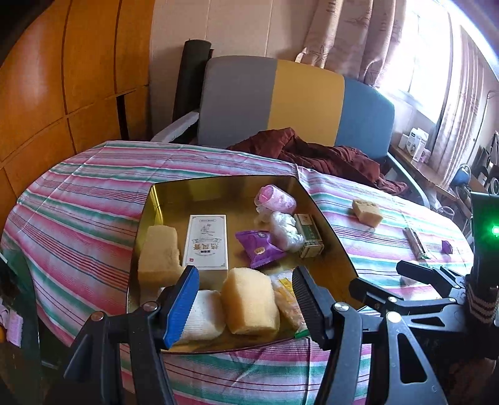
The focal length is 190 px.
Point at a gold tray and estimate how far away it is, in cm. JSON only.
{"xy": [170, 203], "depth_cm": 34.5}
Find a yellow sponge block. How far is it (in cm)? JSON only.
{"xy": [252, 312], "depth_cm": 16.1}
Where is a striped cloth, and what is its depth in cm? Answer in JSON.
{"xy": [94, 186], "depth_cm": 37.7}
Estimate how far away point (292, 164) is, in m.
0.522
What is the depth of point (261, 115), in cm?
88.5
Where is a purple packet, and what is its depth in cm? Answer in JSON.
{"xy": [255, 242], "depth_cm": 26.2}
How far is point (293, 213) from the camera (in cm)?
35.4
